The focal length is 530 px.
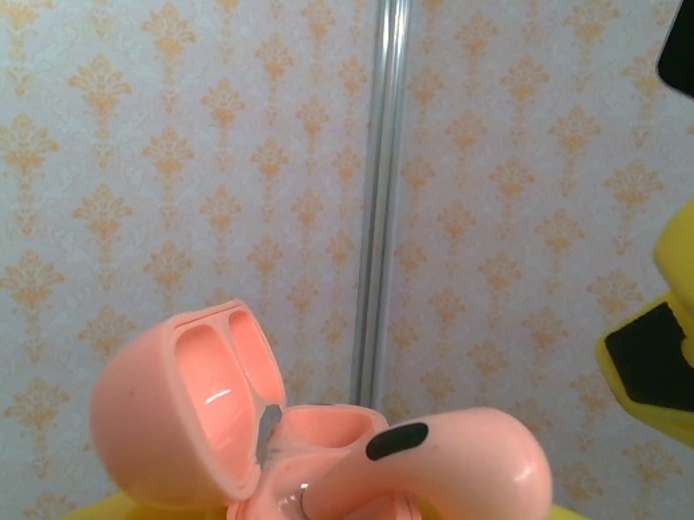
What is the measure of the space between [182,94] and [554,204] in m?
0.454

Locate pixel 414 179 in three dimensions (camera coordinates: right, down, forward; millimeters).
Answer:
(98, -118, 786)

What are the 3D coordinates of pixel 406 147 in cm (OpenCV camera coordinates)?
(8.7, -16.6, 79.0)

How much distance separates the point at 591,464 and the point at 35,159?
0.703 metres

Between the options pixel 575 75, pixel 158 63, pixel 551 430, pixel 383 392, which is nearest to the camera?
pixel 158 63

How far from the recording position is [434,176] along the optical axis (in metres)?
0.764

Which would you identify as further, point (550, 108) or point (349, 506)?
point (550, 108)

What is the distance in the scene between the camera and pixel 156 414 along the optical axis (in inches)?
2.58

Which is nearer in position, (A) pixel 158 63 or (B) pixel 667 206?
(A) pixel 158 63

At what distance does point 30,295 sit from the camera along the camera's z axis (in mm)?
471

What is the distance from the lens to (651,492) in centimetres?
60.7

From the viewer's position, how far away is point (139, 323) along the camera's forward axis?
0.561 metres

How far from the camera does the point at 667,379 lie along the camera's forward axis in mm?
99

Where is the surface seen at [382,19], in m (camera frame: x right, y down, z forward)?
(0.050, -0.344, 0.767)

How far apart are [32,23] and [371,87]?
0.462 metres

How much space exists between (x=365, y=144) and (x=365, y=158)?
20 mm

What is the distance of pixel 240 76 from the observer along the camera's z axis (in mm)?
611

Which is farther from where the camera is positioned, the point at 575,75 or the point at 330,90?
the point at 330,90

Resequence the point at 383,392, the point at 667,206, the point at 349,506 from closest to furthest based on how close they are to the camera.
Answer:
the point at 349,506 < the point at 667,206 < the point at 383,392

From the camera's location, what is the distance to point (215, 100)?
59.1 centimetres

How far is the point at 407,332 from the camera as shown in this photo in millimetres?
816

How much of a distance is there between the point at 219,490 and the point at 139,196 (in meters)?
0.522

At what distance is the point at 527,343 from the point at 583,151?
9.72 inches
